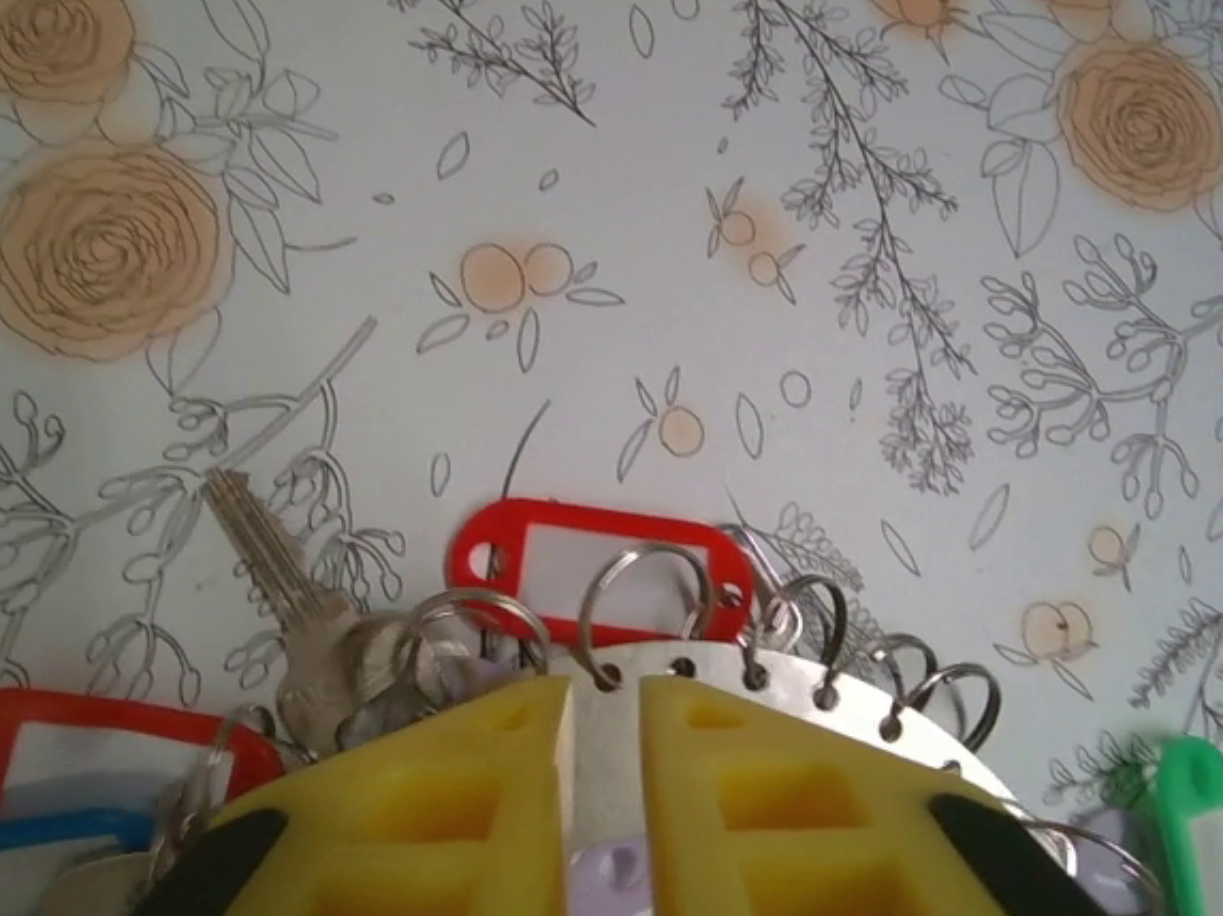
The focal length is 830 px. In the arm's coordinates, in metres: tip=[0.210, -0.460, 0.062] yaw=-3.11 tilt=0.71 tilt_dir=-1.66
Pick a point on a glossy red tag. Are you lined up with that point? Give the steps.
Glossy red tag: pixel (496, 530)
Going straight down, the gripper lands at: (585, 691)
Gap right in the picture ≈ -0.014 m
Gap up in the picture ≈ 0.025 m
Picture right, in the arm's axes = (cos(yaw), sin(yaw)) = (cos(-3.11), sin(-3.11)) = (-1.000, -0.032)
Picture up, in the arm's axes = (-sin(yaw), cos(yaw)) = (0.032, -1.000)
Move = gap right * picture right + gap up * picture up = -0.014 * (-1.000, -0.032) + 0.025 * (0.032, -1.000) = (0.015, -0.025) m
Target = tip + move = (0.210, -0.460) + (0.015, -0.025) = (0.225, -0.485) m
Distance to move = sqrt(0.015^2 + (-0.025)^2) = 0.029 m
Lined up (within 0.02 m)? 0.029 >= 0.02, so no
